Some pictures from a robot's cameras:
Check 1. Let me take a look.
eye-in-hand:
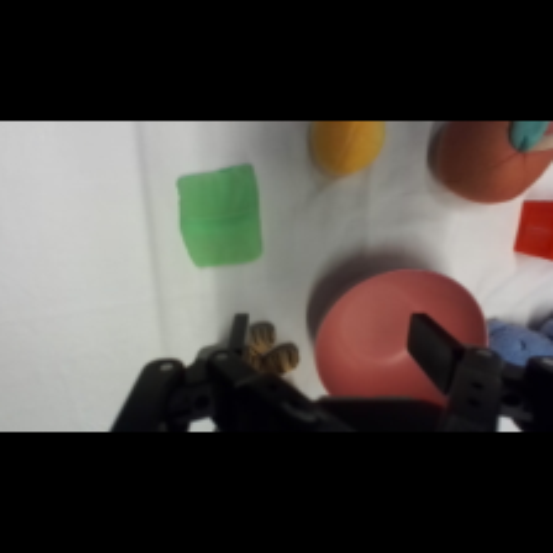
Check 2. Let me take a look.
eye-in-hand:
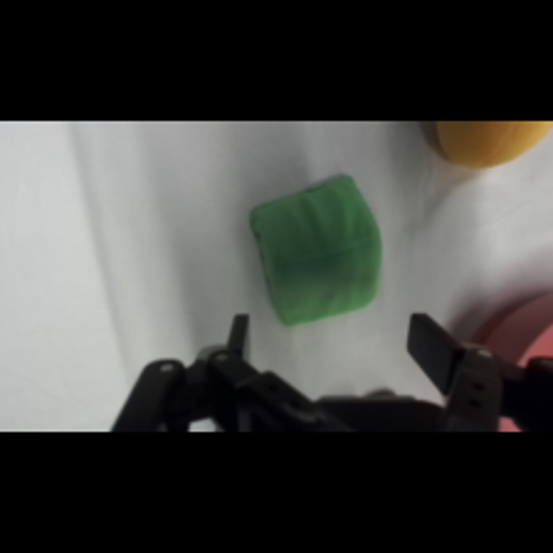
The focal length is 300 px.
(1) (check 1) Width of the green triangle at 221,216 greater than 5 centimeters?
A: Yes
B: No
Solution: A
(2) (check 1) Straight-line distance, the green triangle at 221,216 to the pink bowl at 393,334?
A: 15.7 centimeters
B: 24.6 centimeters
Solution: B
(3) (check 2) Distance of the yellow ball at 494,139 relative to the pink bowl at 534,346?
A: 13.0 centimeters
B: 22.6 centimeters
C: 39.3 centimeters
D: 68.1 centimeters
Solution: A
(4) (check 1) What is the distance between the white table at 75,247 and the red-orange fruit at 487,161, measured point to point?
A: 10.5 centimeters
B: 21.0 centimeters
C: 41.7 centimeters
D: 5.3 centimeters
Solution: C
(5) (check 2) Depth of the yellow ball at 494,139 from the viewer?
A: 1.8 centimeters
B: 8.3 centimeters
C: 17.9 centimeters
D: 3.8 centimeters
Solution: C
